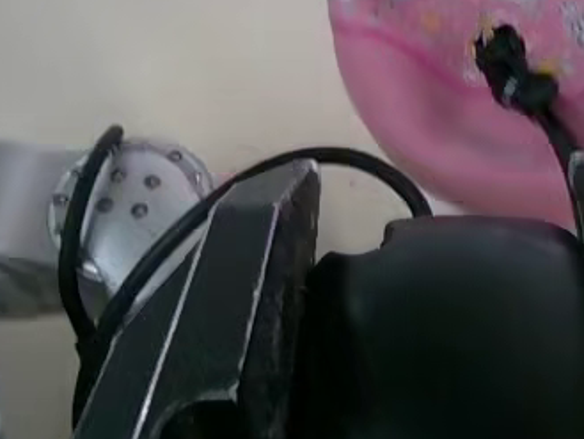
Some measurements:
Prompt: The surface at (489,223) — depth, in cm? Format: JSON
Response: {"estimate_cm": 8.4}

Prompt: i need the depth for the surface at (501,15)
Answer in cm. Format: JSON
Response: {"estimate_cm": 27.2}

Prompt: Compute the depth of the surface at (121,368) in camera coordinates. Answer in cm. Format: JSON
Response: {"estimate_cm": 6.4}

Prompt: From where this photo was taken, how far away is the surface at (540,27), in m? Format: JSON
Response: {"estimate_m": 0.259}

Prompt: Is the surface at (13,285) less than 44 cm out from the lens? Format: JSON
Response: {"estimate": true}

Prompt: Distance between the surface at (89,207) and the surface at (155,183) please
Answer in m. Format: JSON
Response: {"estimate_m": 0.022}

